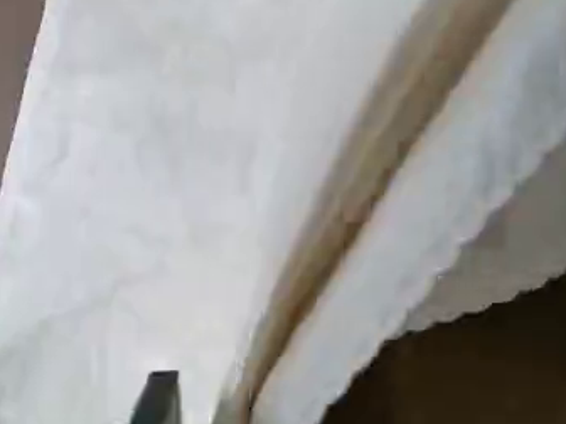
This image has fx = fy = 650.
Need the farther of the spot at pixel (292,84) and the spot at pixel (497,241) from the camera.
spot at pixel (292,84)
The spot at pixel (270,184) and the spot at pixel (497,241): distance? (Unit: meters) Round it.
0.10
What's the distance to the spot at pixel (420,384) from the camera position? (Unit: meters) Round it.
0.20
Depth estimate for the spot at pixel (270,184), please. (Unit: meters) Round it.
0.25
